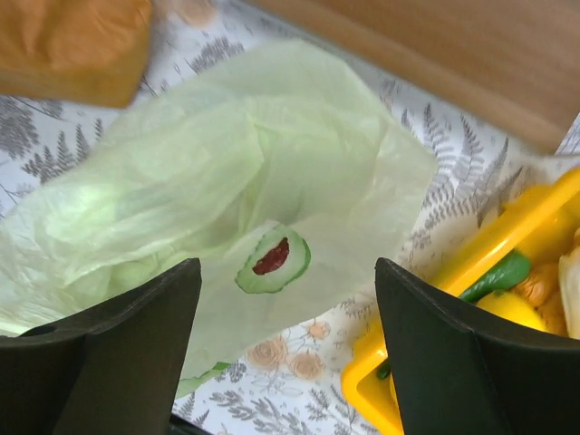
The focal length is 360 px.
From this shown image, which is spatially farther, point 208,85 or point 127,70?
point 208,85

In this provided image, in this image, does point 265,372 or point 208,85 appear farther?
point 265,372

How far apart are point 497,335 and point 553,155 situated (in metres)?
0.298

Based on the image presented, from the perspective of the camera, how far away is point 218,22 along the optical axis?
295mm

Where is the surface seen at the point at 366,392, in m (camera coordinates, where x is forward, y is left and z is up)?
(0.284, -0.061, -0.137)

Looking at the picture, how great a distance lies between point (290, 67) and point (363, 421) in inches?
12.99

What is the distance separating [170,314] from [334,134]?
199mm

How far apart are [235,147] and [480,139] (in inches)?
8.08

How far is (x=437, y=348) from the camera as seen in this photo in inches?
3.41

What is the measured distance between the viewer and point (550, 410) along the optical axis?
54 millimetres

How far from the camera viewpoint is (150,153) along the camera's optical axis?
293mm

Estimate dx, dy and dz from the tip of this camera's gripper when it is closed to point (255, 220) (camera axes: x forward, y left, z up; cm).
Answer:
(14.8, 2.8, 2.0)

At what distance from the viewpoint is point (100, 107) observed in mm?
312

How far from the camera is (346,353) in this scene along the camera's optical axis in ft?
1.094

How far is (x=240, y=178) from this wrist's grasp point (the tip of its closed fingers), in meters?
0.158

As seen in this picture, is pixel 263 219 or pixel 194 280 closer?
pixel 194 280

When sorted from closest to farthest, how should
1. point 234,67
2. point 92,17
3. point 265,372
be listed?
point 92,17, point 234,67, point 265,372

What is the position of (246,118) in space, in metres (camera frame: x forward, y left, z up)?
(0.286, 0.035, 0.083)

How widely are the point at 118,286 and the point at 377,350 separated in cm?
22.0

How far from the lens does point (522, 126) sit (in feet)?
0.930

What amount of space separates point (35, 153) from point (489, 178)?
1.327ft

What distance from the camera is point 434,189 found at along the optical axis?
0.305m

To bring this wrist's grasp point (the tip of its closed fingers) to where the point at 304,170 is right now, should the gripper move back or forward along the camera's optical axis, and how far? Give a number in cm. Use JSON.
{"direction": "forward", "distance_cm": 13.5}

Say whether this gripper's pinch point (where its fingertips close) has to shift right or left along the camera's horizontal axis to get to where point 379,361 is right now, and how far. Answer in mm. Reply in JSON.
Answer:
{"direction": "right", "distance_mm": 68}

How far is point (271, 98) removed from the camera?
28.2 cm

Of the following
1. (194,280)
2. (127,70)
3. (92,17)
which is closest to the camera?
(194,280)

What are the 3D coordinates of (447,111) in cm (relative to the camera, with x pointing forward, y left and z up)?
(29.5, -13.1, 9.2)
